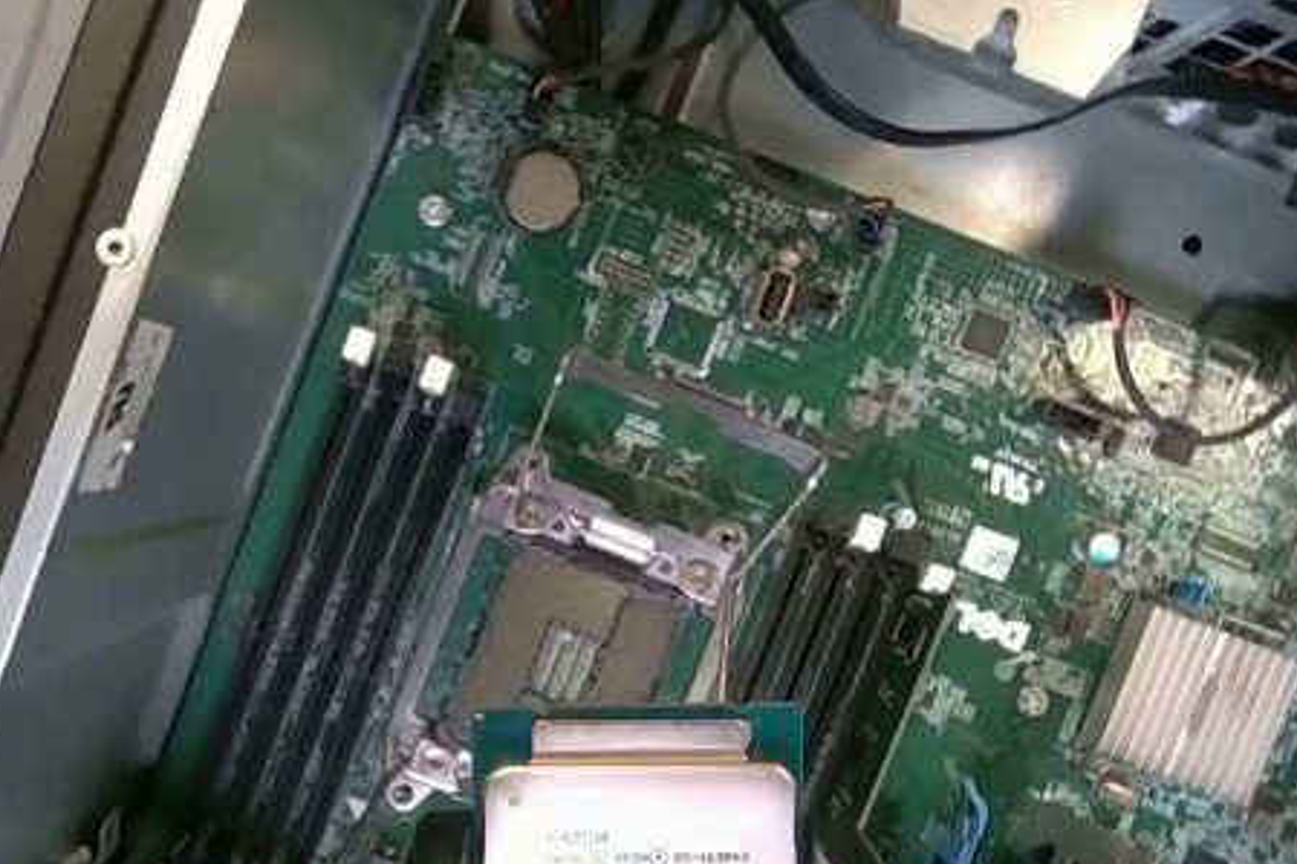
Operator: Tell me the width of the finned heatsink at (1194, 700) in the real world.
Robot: 4.7 centimetres.
